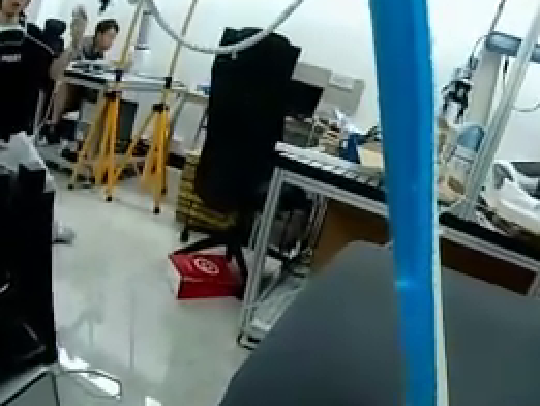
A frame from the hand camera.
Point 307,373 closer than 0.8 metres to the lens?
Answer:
Yep.
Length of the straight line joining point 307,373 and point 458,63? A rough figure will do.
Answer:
About 3.1 metres.
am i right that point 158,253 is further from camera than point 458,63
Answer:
Nope.
